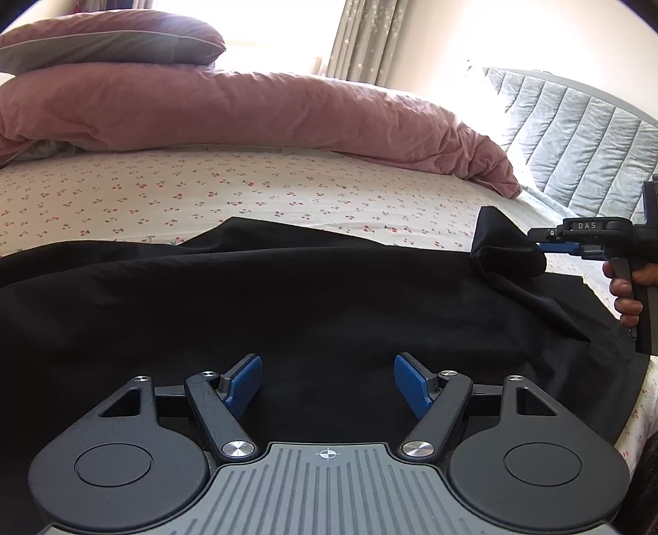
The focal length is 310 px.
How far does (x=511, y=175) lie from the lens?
879 mm

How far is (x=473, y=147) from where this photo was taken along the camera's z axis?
2.800 ft

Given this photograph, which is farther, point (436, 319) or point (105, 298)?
point (436, 319)

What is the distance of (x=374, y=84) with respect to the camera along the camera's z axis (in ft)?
7.212

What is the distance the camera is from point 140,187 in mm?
338

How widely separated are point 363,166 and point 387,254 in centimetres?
47.5

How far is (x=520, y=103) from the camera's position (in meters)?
1.135

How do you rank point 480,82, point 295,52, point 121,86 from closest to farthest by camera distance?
1. point 121,86
2. point 480,82
3. point 295,52

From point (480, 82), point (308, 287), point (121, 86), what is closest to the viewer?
point (308, 287)

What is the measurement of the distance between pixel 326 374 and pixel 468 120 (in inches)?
69.86

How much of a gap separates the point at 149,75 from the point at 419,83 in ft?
7.299

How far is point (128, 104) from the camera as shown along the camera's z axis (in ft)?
1.274

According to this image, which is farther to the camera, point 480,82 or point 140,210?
point 480,82

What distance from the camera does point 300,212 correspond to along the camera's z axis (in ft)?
1.206

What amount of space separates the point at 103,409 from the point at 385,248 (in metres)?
0.242

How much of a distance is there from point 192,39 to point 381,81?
232.5cm

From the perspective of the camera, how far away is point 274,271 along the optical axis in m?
0.214

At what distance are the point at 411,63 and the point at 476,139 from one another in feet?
5.822

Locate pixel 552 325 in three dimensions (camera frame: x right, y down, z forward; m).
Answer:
(0.222, 0.041, 0.248)

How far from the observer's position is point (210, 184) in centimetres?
38.5

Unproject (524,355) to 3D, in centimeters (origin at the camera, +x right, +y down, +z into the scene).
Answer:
(16.1, 5.9, 21.3)

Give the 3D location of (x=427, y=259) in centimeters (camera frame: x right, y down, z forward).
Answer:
(9.1, -2.4, 28.0)

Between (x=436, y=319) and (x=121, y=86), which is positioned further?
(x=121, y=86)
